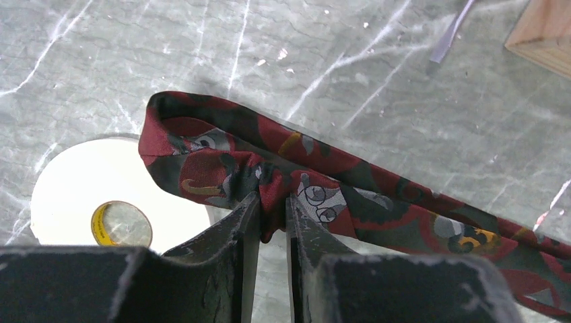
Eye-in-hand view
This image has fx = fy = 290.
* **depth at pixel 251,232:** 118 mm
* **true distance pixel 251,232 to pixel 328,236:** 41 mm
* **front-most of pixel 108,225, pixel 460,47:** pixel 460,47
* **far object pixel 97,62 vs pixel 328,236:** pixel 97,62
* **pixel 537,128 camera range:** 171 mm
